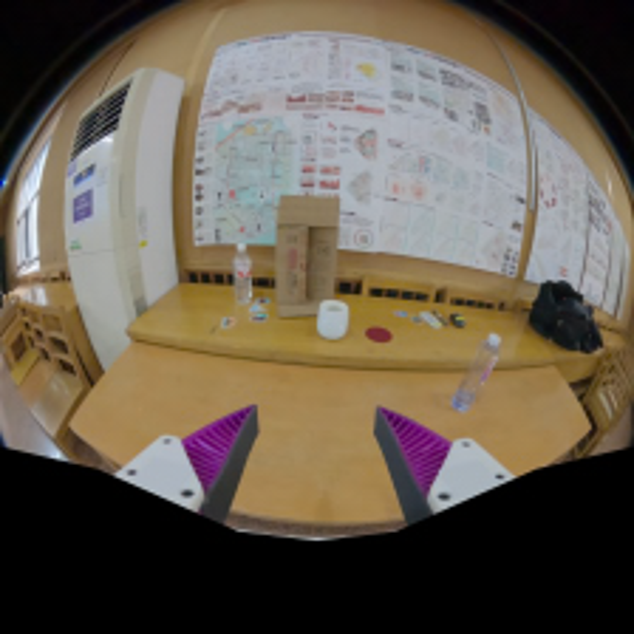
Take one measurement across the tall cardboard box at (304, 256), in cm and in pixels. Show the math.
Actual size ≈ 21.8 cm
Endpoints: (275, 256), (335, 256)
Size in pixels = 335 − 275 = 60 px
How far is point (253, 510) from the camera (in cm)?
32.7
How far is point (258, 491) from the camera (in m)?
0.368
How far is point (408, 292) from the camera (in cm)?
112.4
